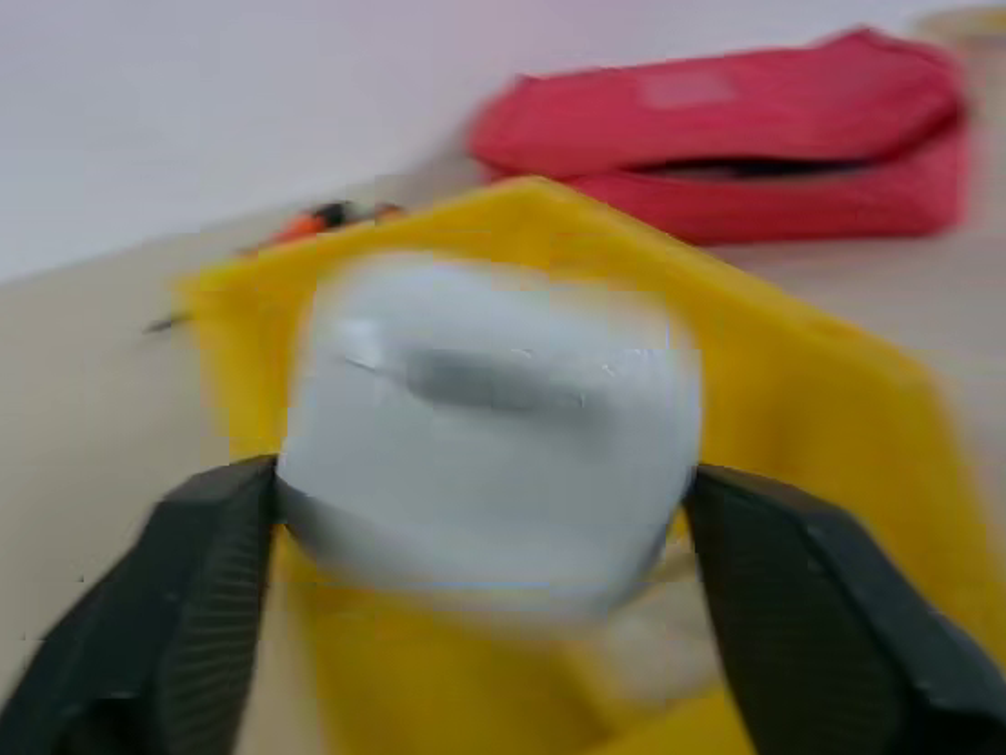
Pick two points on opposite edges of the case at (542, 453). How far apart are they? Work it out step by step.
Physical size ≈ 5.1 cm
Edges: (290, 405), (689, 482)
Size in the image = √((689 − 290)² + (482 − 405)²) = 406 px
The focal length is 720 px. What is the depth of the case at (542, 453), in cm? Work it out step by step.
Distance from the camera = focal length × physical size ÷ size in the image = 720 × 5.1 ÷ 406 = 9.0 cm
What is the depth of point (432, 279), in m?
0.098
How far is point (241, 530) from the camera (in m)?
0.082
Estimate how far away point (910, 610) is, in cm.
6.2
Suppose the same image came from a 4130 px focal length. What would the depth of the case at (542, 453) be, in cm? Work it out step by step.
Distance from the camera = focal length × physical size ÷ size in the image = 4130 × 5.1 ÷ 406 = 51.9 cm
